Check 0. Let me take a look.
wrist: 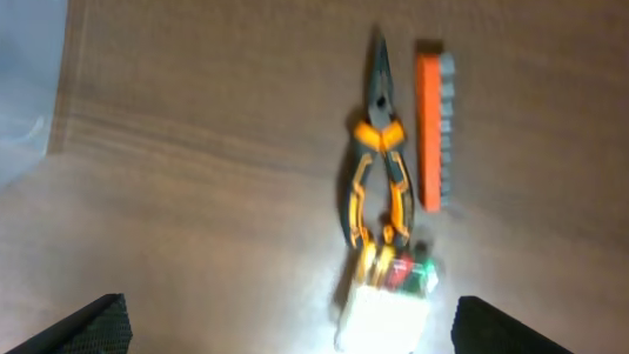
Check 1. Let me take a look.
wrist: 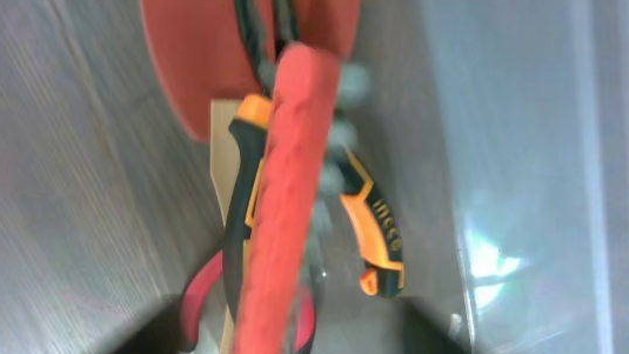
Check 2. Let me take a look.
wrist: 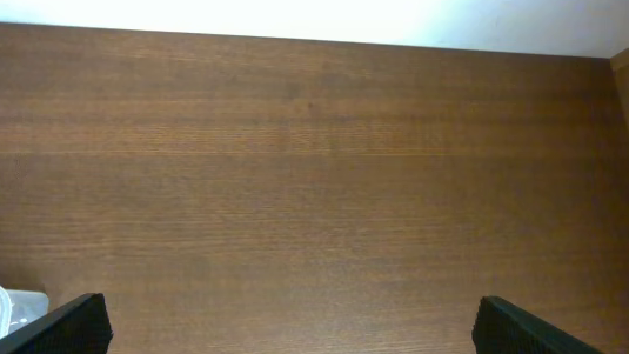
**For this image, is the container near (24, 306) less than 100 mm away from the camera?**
no

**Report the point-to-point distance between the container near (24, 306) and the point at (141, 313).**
98 mm

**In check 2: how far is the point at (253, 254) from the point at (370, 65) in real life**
272 mm

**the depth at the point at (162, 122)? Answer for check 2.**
402 mm

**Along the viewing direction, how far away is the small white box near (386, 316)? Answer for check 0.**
334 mm

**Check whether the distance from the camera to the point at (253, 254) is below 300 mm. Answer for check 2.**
no

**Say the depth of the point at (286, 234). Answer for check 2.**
404 mm

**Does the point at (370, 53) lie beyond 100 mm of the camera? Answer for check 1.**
yes

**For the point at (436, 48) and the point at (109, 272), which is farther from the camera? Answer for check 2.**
the point at (436, 48)

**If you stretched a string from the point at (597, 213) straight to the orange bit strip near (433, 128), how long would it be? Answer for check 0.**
177 mm

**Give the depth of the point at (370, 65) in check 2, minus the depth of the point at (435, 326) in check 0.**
106 mm

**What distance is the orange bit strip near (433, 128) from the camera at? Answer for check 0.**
290 mm

